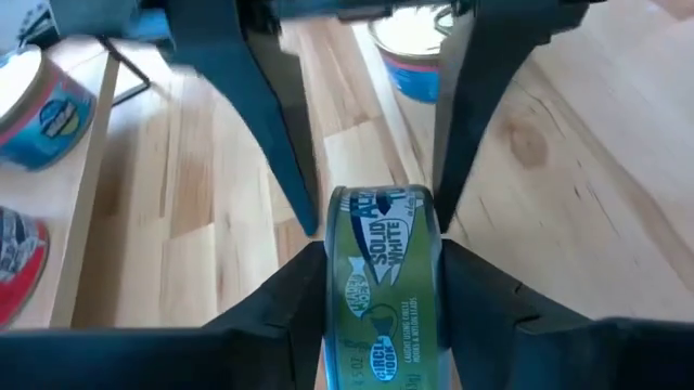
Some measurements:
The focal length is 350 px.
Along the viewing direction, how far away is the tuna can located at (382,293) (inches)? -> about 3.7 inches
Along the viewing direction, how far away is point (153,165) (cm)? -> about 28.9 centimeters
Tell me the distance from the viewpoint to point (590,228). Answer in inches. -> about 6.3 inches
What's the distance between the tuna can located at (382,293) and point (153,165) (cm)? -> about 26.4 centimeters
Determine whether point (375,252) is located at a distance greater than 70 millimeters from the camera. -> yep
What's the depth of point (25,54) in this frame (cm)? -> about 25.1 centimeters
